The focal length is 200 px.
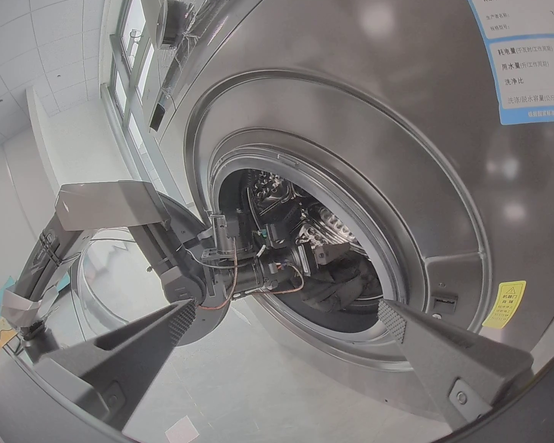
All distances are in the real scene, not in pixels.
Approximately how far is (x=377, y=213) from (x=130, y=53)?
274.2cm

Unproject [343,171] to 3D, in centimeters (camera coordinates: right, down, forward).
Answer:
(4.7, -3.6, 13.4)

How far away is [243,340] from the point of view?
71.6 cm

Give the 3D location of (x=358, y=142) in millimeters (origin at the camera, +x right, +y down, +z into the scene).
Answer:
(51, -49, 111)

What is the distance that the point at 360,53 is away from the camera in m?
0.074

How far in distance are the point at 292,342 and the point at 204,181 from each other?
18.26 inches

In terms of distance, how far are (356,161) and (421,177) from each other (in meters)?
0.043

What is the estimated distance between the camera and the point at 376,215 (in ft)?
0.445

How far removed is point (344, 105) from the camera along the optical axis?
0.100m

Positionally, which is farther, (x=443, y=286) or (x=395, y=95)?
(x=443, y=286)

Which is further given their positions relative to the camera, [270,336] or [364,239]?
[270,336]

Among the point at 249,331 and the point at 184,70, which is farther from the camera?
the point at 249,331

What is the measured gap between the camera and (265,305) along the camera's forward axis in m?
0.449

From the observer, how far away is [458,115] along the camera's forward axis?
0.200 ft

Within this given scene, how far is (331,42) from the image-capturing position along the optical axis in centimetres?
7.9

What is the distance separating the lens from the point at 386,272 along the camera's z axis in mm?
151

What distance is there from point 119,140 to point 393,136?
414.4 centimetres

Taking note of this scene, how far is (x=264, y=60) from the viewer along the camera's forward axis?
0.370ft

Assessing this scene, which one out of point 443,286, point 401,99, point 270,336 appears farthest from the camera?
point 270,336

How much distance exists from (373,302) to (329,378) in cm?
37.6

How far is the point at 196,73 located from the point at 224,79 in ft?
0.157

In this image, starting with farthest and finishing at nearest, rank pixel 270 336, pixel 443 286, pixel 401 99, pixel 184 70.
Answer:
pixel 270 336, pixel 184 70, pixel 443 286, pixel 401 99

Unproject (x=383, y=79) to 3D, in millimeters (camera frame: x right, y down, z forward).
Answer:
(53, -70, 76)
